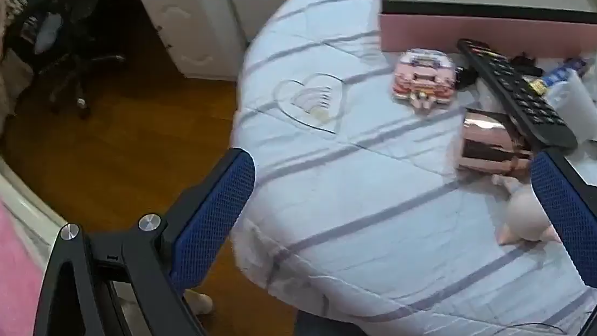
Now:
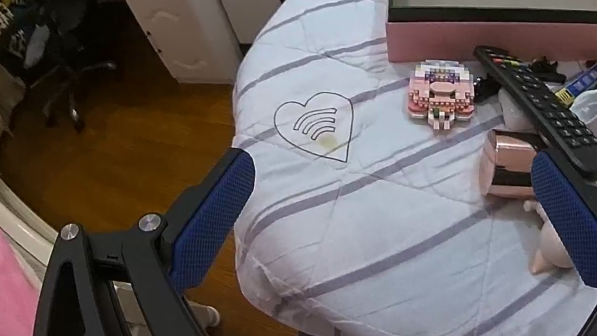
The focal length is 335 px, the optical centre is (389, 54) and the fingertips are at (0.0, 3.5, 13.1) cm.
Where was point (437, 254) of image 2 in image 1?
[410, 217]
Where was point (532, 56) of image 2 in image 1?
[513, 52]
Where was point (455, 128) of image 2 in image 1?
[435, 109]
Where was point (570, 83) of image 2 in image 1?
[546, 76]
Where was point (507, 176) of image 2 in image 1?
[476, 150]
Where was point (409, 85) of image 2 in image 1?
[395, 69]
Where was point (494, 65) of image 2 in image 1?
[472, 54]
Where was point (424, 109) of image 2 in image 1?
[407, 90]
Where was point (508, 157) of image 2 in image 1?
[477, 132]
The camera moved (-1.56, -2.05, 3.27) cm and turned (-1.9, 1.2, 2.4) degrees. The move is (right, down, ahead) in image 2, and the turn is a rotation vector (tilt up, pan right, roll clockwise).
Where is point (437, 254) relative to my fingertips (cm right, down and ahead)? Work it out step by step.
In image 1: (410, 217)
Lens distortion: too large to triangulate
Depth by eye ≈ 18.2 cm
Right of the camera ≈ 3.0 cm
Down from the camera ≈ 12.6 cm
From the fingertips = (right, down, depth) - fingertips = (3.0, 12.6, 18.2) - (0.0, 3.5, 13.1) = (3.0, 9.1, 5.1) cm
Is that point where the fingertips would close? no
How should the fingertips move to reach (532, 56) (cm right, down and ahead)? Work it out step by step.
In image 1: (513, 52)
Lens distortion: too large to triangulate
Depth by eye ≈ 29.1 cm
Right of the camera ≈ 13.2 cm
Down from the camera ≈ 0.2 cm
From the fingertips = (right, down, depth) - fingertips = (13.2, 0.2, 29.1) - (0.0, 3.5, 13.1) = (13.2, -3.3, 16.0) cm
Is that point where the fingertips would close? no
